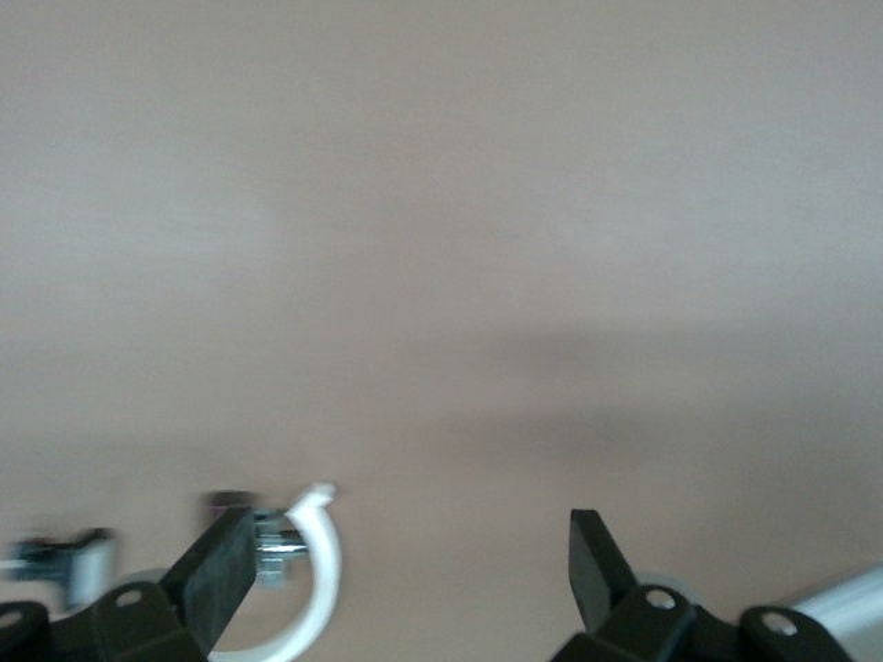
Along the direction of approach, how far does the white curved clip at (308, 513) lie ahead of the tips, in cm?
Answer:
23.7
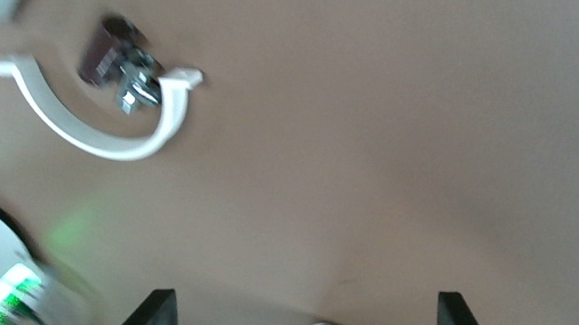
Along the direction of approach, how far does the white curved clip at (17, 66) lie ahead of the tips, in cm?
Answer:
24.7
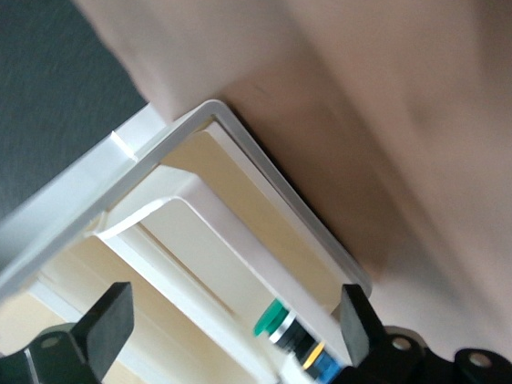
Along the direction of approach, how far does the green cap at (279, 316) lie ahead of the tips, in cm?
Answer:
19.2
